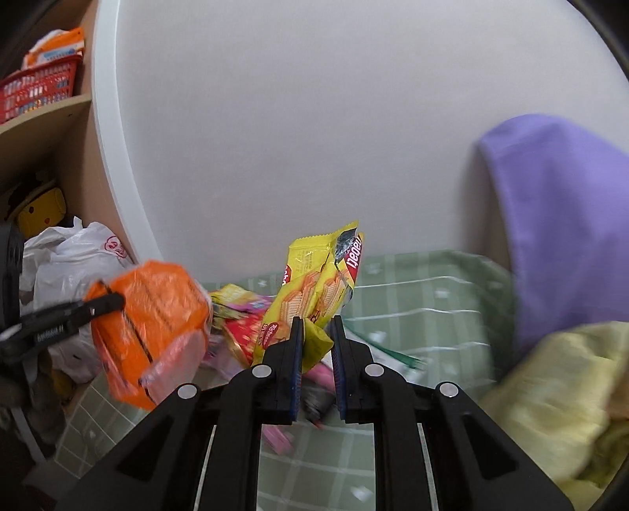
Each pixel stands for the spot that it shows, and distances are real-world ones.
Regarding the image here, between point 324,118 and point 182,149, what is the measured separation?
9.48 inches

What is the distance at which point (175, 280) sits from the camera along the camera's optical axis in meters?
0.201

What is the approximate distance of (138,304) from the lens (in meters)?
0.184

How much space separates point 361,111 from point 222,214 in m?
0.267

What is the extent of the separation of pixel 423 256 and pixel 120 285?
0.366 m

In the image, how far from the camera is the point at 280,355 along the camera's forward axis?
0.287ft

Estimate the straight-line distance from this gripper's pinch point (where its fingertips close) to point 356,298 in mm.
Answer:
197

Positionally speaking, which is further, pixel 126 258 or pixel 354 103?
pixel 126 258

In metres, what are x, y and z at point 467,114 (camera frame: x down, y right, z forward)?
(-0.188, 0.191, 0.215)

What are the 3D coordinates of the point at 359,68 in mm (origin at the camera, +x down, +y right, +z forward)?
(-240, 56, 221)

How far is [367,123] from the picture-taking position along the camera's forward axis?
0.259 meters

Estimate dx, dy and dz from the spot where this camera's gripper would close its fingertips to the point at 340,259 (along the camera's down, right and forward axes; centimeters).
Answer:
(-4.0, 1.6, 2.9)

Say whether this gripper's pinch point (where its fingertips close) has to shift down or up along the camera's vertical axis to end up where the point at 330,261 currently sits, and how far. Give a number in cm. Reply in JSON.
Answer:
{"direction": "up", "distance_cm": 3.8}

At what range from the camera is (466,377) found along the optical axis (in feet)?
0.692

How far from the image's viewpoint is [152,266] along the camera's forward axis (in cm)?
20.3

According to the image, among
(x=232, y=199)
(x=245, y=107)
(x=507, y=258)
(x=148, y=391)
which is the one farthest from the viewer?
(x=232, y=199)

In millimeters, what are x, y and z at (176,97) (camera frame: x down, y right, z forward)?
(-274, -225, 279)

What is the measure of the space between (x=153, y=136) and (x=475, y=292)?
584mm

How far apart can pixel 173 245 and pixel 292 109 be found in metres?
0.357

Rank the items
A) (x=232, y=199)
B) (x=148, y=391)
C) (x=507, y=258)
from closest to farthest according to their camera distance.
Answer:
(x=148, y=391)
(x=507, y=258)
(x=232, y=199)

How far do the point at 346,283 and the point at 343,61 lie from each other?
0.891 feet

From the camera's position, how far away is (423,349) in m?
0.245

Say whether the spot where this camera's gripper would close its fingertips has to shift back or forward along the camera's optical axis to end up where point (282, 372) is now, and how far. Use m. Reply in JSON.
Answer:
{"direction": "back", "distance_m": 0.051}

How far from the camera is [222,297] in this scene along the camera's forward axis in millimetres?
383

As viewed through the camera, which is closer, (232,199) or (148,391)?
(148,391)

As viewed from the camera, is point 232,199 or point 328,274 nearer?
point 328,274

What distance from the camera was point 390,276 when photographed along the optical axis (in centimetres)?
31.8
